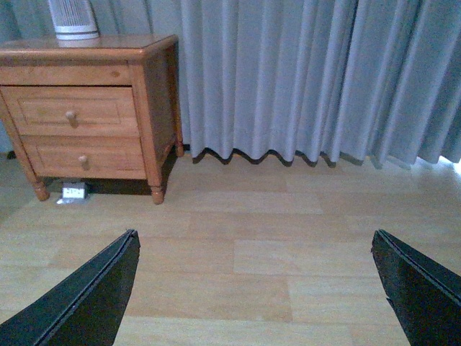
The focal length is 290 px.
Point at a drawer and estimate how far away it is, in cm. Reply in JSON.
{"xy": [42, 111], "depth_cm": 81.6}
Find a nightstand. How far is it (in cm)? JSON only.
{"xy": [90, 106], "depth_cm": 80.4}
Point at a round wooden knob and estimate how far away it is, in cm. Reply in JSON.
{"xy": [70, 114], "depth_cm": 81.3}
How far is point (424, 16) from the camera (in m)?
0.849
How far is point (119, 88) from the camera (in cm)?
77.9
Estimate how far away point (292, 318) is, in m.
0.645
